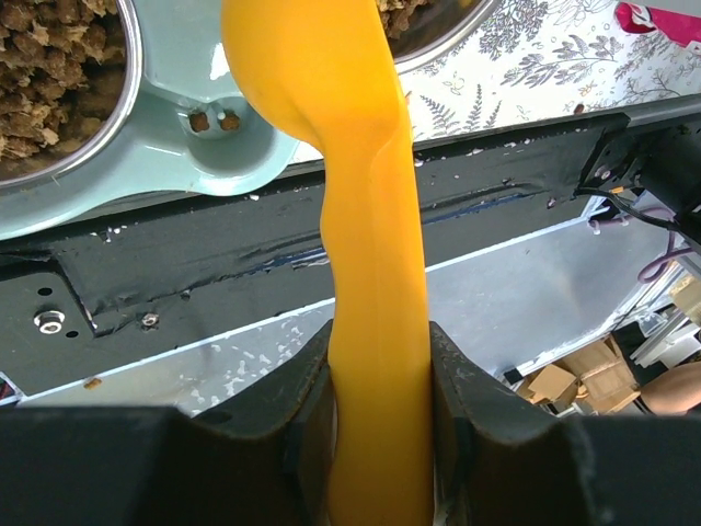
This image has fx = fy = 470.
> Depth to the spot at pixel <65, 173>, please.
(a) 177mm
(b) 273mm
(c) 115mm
(a) 177mm
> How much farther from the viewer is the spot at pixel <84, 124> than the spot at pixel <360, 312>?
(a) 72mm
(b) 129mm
(a) 72mm
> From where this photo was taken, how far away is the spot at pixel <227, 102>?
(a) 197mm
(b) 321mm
(a) 197mm
